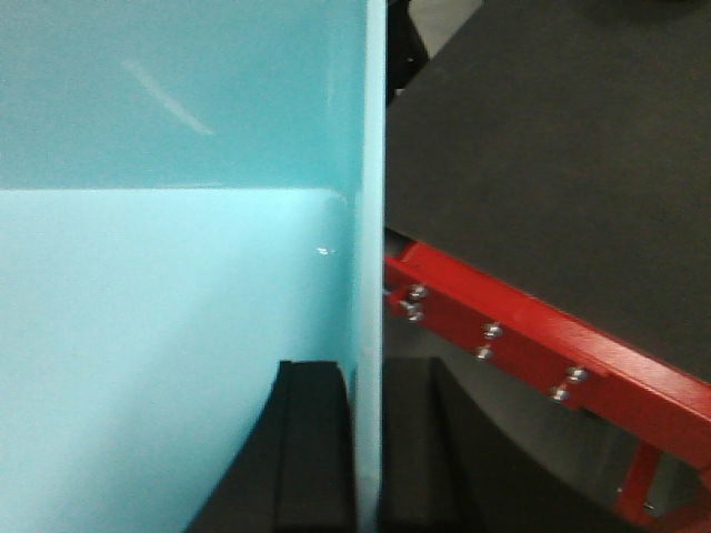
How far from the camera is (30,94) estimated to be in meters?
0.212

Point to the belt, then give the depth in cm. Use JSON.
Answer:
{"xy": [556, 167], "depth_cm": 62.7}

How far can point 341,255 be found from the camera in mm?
225

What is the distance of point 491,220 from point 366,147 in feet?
1.457

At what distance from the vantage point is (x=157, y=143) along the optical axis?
231mm

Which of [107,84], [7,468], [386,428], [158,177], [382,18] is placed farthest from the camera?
[158,177]

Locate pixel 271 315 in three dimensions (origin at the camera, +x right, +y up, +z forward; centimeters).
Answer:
(-3.3, -2.7, 21.5)

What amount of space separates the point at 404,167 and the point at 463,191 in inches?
2.96

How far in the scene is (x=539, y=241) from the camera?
509 mm

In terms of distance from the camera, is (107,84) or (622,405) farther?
(622,405)

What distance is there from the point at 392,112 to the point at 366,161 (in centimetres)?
57.3

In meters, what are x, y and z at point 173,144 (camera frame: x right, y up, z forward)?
(-0.077, 0.043, 0.233)

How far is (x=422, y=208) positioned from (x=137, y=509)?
44.1 cm

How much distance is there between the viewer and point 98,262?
0.714ft

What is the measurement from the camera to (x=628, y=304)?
1.665 ft

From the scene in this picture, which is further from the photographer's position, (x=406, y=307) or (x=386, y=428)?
(x=406, y=307)

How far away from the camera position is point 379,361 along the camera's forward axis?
0.345 feet

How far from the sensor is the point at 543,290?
538 mm
